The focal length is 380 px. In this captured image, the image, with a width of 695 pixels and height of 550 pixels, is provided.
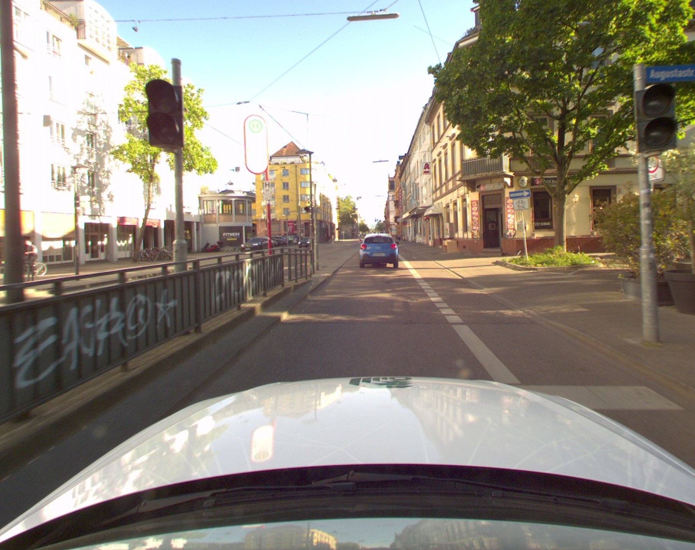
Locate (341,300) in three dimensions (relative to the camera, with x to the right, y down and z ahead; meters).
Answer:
(-0.10, 0.56, 9.07)

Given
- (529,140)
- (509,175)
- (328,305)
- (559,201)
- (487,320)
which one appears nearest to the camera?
(487,320)

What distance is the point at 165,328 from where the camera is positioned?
456 centimetres

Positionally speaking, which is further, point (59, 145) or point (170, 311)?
point (59, 145)

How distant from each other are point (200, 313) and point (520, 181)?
58.5ft

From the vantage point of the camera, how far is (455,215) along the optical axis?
2541 cm

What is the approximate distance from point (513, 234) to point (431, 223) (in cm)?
1846

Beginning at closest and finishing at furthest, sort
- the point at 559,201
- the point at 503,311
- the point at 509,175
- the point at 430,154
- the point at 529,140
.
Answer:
the point at 503,311
the point at 529,140
the point at 559,201
the point at 509,175
the point at 430,154

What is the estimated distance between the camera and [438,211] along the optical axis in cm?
3000

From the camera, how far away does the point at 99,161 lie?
1131 inches

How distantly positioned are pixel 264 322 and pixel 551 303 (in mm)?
5637

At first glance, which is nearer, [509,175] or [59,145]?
[509,175]

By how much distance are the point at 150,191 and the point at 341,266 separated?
25.3 meters

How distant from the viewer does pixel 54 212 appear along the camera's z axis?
25.1m

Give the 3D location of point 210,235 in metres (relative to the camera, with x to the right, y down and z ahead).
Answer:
(-15.64, -4.64, 44.90)

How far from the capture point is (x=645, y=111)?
13.5 feet

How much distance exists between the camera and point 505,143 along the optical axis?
14.3 meters

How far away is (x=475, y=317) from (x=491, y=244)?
50.2 ft

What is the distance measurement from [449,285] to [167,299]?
8.33 m

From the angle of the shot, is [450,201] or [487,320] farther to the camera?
[450,201]

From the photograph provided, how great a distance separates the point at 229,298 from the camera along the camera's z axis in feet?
20.6

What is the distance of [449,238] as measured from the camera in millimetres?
26457

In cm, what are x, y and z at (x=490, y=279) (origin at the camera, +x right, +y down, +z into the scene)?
(465, 12, 1203)
